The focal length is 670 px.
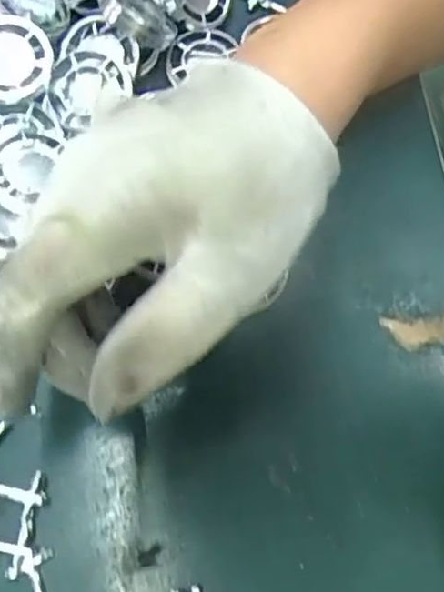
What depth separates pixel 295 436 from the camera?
0.286 m

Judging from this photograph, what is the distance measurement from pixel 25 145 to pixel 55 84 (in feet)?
0.109

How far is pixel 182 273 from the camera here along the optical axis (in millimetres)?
200

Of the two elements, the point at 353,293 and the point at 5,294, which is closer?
the point at 5,294

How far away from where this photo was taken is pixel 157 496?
0.902ft

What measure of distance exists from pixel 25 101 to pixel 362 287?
17.6cm

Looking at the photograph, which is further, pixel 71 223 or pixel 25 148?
pixel 25 148

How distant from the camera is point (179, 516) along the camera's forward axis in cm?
27.2

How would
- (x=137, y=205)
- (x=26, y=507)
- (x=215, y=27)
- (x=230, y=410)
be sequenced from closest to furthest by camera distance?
(x=137, y=205), (x=26, y=507), (x=230, y=410), (x=215, y=27)

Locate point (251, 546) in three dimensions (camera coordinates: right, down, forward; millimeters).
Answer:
(12, 98, 270)

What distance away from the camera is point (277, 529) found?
0.273 meters

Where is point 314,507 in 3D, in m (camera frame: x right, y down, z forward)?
(0.037, 0.085, 0.276)

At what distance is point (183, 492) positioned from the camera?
27.6cm

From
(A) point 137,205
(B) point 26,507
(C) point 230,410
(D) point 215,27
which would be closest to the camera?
(A) point 137,205

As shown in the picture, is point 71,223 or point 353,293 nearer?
point 71,223

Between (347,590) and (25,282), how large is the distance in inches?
6.84

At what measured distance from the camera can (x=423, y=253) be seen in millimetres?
312

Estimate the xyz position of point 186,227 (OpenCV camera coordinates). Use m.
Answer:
(-0.011, -0.020, 0.198)

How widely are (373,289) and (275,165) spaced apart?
12.0 cm

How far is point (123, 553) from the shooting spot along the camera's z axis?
268 millimetres

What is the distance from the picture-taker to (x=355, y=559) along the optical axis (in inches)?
10.64

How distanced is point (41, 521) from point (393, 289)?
179mm
